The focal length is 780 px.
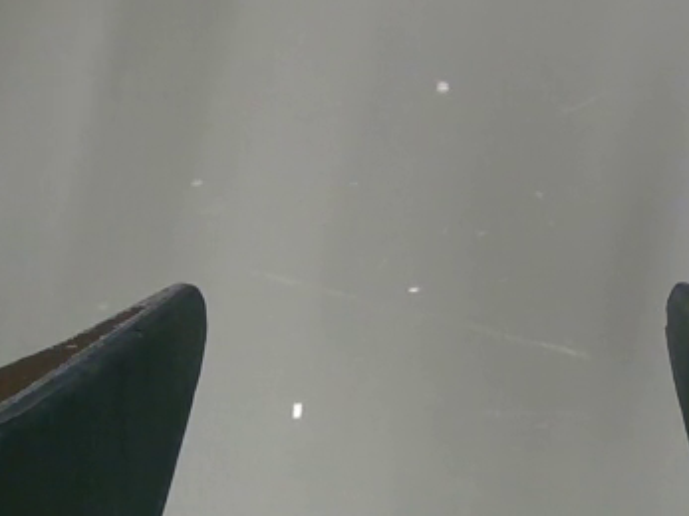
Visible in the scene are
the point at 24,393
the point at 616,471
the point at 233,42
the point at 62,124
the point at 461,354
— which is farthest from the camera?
the point at 62,124

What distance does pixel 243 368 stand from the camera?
441 millimetres

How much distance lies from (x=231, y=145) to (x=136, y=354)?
0.346 meters

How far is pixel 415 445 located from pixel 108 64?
303 mm

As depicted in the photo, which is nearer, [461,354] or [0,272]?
[461,354]

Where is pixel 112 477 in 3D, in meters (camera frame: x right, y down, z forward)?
(-0.032, 0.030, 0.116)

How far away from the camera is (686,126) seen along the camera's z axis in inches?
13.66

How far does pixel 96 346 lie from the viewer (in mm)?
113

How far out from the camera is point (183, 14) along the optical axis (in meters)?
0.481

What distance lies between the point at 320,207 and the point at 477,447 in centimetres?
15.0

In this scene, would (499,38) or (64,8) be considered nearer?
(499,38)

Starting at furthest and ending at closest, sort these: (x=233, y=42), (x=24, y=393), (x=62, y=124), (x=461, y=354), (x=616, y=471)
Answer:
(x=62, y=124) > (x=233, y=42) > (x=461, y=354) > (x=616, y=471) > (x=24, y=393)

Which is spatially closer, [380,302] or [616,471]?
[616,471]

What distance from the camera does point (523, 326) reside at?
37.5cm

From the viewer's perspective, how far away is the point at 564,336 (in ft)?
1.200

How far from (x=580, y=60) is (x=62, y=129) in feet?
1.074

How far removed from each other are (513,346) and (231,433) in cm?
16.4

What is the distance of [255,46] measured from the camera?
45.6cm

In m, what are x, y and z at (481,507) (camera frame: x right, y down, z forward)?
(0.066, 0.119, 0.378)

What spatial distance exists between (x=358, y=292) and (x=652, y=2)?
0.688ft

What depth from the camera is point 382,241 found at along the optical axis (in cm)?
41.1

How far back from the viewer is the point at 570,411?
362mm

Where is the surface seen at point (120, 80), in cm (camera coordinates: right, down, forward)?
(-13.8, -11.1, 49.7)
